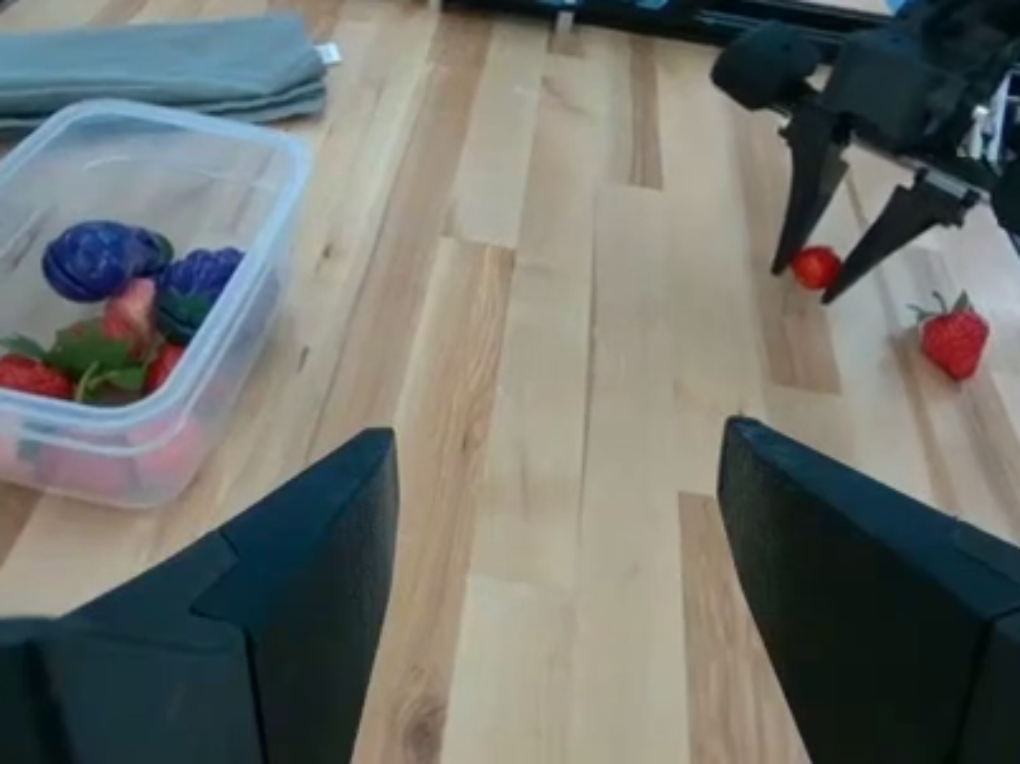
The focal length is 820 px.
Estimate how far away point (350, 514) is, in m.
0.081
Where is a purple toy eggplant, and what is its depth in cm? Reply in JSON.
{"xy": [193, 282], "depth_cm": 35.7}
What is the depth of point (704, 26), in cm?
67.8
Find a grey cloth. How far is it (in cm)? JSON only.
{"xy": [236, 67], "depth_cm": 54.9}
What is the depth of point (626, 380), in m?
0.411
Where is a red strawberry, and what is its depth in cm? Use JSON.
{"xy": [952, 330], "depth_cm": 42.9}
